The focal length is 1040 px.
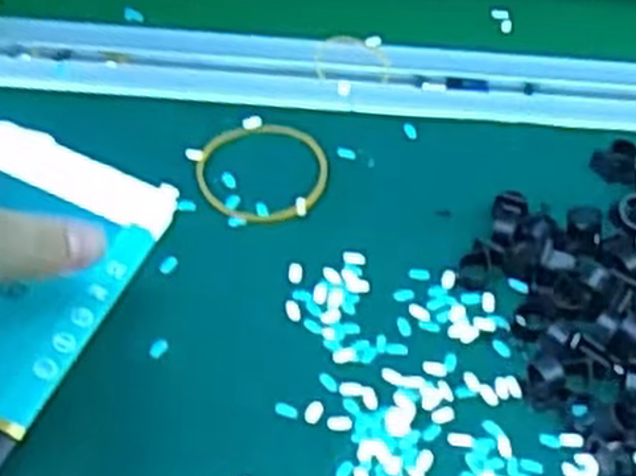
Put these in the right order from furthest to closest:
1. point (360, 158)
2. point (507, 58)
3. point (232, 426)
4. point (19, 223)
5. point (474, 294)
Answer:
point (507, 58), point (360, 158), point (474, 294), point (232, 426), point (19, 223)

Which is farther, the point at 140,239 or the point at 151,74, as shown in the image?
the point at 151,74

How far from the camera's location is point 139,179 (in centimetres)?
38.0

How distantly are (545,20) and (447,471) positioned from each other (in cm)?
23.1

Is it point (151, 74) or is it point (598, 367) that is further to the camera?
point (151, 74)

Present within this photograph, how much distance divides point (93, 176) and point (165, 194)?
2.7cm

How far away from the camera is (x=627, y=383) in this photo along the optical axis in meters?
0.325

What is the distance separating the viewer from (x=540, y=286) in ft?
1.150

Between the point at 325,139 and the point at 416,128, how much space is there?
3.7 cm

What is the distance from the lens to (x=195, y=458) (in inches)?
12.35

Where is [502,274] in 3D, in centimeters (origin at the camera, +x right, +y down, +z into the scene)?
(6.4, 1.3, 36.1)

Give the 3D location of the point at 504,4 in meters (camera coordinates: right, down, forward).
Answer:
(0.082, -0.102, 0.461)

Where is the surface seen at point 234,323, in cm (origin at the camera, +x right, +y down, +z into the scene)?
(-2.8, 2.9, 34.5)

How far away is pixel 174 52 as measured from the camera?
0.432 m

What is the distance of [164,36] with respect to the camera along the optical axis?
0.440 metres

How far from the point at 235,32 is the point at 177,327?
0.508 ft

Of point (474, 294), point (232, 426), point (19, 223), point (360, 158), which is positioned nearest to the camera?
point (19, 223)

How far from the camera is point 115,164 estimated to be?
38.4 centimetres

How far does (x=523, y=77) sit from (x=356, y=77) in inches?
2.83

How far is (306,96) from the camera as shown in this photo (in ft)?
1.362

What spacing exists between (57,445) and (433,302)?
13.3 cm

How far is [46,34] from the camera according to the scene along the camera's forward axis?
0.439 metres

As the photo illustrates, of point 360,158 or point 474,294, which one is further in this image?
point 360,158
